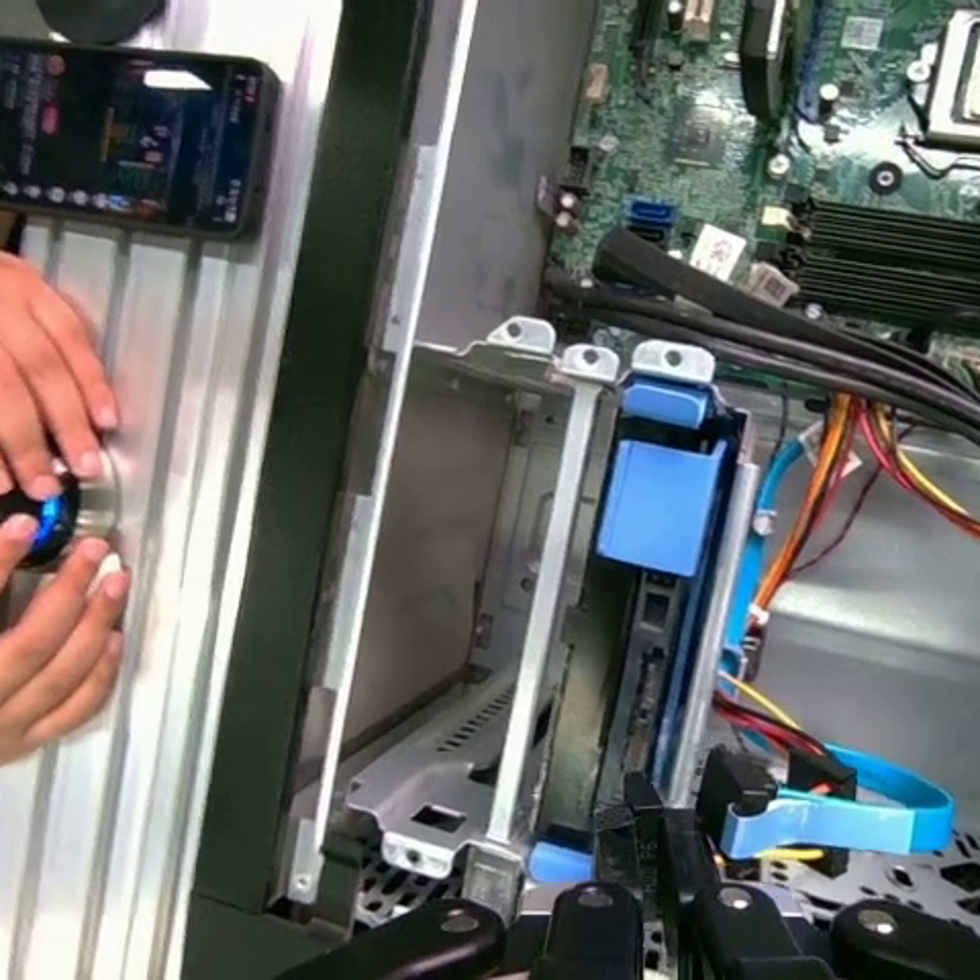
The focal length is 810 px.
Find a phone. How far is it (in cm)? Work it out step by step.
Position in the image: (135, 137)
Edge pixels: (110, 223), (129, 50)
Size in the image = √((129 - 110)² + (223 - 50)²) = 174 px
Physical size ≈ 7.8 cm
Distance = focal length × physical size / size in the image = 810 × 7.8 / 174 = 36.3 cm
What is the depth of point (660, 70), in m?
0.311
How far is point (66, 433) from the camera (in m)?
0.364
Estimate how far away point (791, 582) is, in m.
0.324
